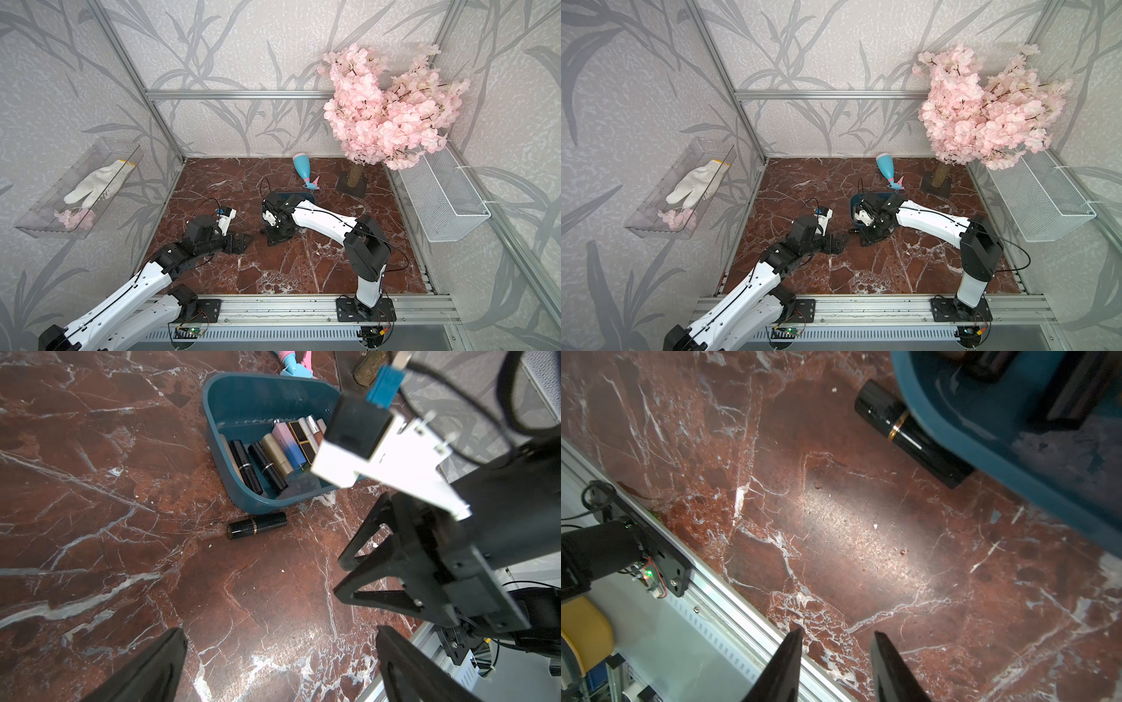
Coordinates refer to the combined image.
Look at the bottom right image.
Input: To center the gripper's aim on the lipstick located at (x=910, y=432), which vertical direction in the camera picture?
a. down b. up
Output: b
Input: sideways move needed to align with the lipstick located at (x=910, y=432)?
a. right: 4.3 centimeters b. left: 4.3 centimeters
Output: a
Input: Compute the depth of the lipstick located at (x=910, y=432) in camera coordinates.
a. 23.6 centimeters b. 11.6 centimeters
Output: b
